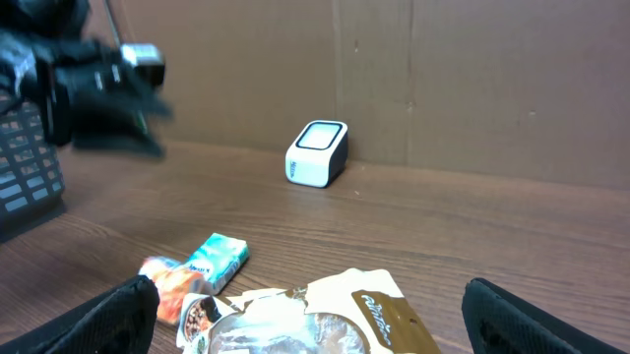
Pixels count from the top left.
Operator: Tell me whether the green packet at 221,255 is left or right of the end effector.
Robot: left
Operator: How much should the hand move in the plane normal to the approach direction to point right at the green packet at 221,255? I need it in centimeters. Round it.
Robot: left: 11; down: 17
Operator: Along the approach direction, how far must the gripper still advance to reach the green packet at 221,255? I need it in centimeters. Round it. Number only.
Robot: 23
